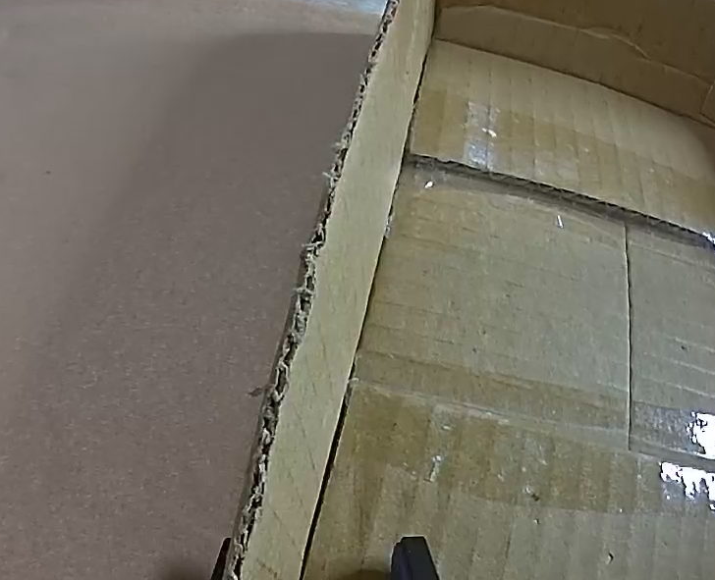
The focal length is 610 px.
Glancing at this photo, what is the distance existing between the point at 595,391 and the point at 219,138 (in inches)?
5.66

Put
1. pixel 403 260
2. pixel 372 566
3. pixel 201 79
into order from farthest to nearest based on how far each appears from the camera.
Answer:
pixel 201 79
pixel 403 260
pixel 372 566

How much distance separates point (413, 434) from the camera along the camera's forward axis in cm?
14.1

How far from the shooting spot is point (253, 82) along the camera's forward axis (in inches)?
8.63

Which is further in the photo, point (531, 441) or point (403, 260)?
point (403, 260)

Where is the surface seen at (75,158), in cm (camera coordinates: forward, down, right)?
(19.2, -4.9, -9.7)

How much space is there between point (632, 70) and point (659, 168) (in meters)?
0.050

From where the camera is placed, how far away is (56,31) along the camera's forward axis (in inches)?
9.43

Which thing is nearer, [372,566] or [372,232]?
[372,566]

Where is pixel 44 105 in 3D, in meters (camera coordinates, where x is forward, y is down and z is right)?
(0.208, -0.078, -0.120)

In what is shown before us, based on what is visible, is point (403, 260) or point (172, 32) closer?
point (403, 260)

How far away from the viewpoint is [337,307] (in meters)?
0.118

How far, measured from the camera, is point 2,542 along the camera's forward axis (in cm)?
12.1

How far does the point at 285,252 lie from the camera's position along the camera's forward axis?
0.175m

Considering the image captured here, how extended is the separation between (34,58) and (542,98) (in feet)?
0.695

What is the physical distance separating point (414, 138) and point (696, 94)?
135mm

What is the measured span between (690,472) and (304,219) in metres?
0.134

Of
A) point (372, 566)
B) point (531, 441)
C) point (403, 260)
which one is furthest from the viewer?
point (403, 260)

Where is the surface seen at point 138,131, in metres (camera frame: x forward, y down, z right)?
(0.201, -0.059, -0.076)

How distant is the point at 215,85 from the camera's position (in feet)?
0.713

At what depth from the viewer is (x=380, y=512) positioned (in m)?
0.129

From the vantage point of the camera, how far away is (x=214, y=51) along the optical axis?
0.231 m

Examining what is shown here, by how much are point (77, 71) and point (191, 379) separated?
0.506ft
